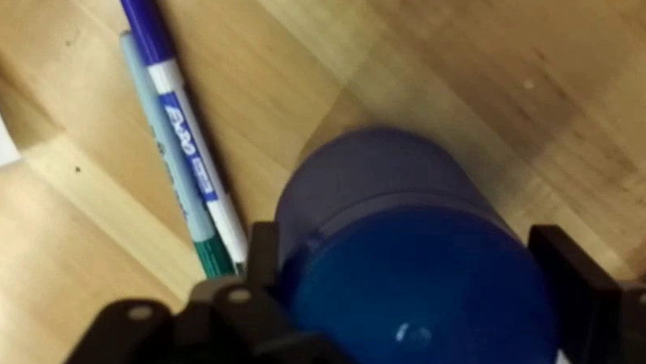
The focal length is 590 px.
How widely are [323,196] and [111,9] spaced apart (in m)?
0.12

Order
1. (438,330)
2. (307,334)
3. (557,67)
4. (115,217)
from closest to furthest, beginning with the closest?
(307,334)
(438,330)
(557,67)
(115,217)

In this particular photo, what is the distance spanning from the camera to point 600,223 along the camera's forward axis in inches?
8.66

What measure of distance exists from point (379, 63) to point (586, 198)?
9.0 cm

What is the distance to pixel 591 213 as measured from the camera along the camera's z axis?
8.64 inches

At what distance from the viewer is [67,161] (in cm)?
26.0

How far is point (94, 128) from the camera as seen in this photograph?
249mm

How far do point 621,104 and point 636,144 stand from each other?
0.051 ft

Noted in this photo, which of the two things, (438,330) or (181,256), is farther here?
(181,256)

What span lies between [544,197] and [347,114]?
0.258 feet

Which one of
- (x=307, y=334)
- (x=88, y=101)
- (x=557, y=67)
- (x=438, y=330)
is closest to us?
(x=307, y=334)

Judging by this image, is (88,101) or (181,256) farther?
(181,256)

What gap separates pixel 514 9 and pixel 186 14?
0.382 ft

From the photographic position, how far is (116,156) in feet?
0.83

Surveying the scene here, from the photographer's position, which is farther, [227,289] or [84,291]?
[84,291]

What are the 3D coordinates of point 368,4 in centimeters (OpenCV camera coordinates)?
(1.6, -6.1, 20.5)

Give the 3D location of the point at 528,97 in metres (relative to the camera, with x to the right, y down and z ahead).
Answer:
(0.071, -0.029, 0.207)

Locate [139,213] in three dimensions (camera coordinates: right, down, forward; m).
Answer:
(-0.083, 0.014, 0.262)

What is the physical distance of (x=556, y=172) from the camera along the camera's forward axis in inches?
8.50

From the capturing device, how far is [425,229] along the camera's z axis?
0.446 feet

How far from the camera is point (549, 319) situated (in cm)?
13.9

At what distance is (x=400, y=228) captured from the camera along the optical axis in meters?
0.14

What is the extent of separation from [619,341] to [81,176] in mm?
227
